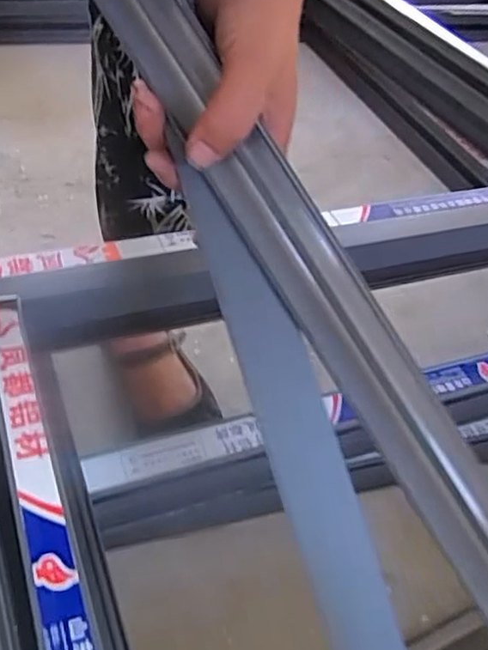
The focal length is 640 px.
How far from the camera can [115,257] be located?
501 mm

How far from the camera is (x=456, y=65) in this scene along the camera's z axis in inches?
46.10

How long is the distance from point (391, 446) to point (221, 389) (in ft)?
1.50

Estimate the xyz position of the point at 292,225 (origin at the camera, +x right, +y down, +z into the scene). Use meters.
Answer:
(0.023, -0.052, 0.327)

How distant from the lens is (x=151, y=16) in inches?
12.67

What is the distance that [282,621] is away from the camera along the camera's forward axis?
1.976 ft

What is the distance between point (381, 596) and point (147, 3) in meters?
0.32

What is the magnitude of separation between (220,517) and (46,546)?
312 millimetres

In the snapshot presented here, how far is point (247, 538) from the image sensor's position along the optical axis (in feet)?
2.08

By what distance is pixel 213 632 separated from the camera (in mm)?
592

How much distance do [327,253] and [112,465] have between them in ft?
0.95

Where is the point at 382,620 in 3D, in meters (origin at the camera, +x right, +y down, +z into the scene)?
(0.065, 0.140, 0.341)

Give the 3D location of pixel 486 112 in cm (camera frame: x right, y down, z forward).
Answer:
(41.4, -37.5, 112.9)

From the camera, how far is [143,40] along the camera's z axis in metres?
0.33

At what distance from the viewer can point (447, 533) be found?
0.35 metres

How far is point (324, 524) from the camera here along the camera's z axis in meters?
0.34
